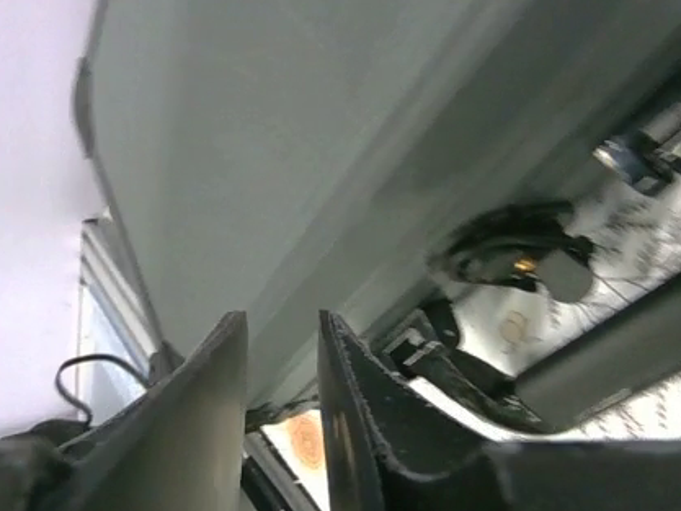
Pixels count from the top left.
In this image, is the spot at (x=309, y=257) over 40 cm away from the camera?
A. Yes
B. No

B

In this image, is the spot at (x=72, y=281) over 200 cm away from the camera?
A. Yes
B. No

B

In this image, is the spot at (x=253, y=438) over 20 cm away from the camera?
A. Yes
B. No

A

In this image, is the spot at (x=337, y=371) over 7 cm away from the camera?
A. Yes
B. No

A

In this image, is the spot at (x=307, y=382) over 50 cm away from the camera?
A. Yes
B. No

B

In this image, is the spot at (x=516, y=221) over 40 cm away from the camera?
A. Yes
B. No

B

